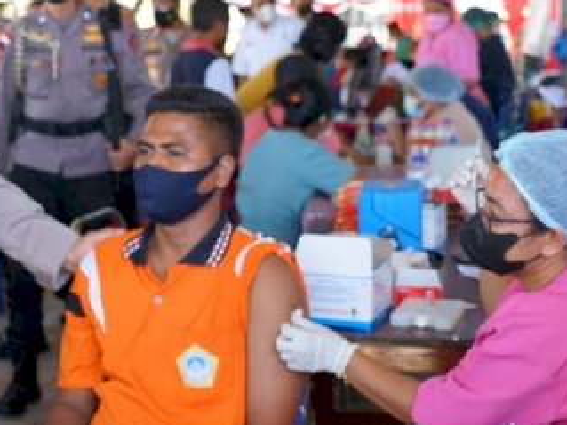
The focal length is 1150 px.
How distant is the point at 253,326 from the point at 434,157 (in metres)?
2.63

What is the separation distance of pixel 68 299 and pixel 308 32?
480 centimetres

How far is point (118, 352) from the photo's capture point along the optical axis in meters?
2.38

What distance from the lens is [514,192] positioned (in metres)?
2.46

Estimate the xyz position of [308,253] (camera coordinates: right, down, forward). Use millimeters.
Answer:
(63, 106, 2991)

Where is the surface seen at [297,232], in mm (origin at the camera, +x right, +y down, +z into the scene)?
(55, 78, 4594)

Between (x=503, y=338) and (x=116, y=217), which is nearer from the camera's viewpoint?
(x=503, y=338)

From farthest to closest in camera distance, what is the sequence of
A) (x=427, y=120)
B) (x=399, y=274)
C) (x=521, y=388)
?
(x=427, y=120) > (x=399, y=274) > (x=521, y=388)

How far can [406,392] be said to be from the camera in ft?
7.86

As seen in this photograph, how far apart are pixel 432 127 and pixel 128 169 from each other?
169 cm

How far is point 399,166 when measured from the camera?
609 centimetres

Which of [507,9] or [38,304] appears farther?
[507,9]

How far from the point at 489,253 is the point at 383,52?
887 cm

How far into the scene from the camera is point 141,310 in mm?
2376

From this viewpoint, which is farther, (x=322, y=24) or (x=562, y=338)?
(x=322, y=24)

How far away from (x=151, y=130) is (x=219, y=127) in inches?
5.9

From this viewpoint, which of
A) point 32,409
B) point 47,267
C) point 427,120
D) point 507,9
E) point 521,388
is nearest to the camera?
point 521,388

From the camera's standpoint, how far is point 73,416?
242 centimetres

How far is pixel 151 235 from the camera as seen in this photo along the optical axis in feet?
8.15

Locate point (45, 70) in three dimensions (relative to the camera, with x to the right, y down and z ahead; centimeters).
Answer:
(-100, -60, 479)

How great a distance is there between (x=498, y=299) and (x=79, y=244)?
1.10 metres

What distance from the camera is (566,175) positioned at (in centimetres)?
240

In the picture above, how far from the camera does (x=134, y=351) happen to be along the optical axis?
2364 millimetres
